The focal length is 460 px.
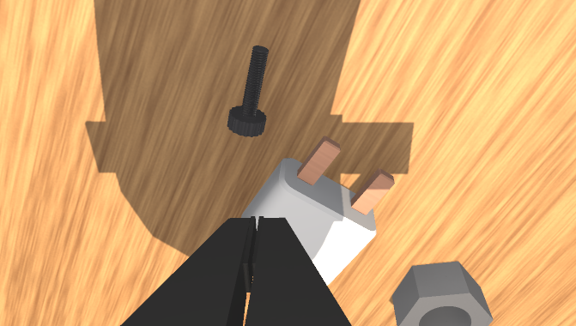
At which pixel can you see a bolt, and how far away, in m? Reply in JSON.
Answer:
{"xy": [248, 112], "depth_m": 0.146}

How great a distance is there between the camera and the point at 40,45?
0.484ft

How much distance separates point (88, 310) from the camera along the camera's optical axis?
21.1cm

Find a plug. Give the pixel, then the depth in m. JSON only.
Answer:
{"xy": [322, 208], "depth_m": 0.149}

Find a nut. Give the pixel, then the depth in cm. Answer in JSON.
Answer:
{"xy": [444, 321], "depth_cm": 19.1}

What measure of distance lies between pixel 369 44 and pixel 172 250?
0.369 ft

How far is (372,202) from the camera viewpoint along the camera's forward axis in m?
0.156

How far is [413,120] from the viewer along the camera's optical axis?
152mm

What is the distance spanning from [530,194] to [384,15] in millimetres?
87

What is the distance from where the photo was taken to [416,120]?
15.2 cm

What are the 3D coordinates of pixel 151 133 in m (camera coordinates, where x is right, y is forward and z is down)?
(-0.047, 0.161, -0.010)

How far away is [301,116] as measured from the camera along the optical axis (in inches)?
6.06

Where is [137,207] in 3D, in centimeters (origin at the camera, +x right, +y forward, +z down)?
(-5.6, 17.9, 1.7)

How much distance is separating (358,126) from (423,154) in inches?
1.01

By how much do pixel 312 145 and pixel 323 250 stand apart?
1.41 inches

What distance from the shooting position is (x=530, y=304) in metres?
0.193

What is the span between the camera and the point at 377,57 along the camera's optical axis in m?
0.141
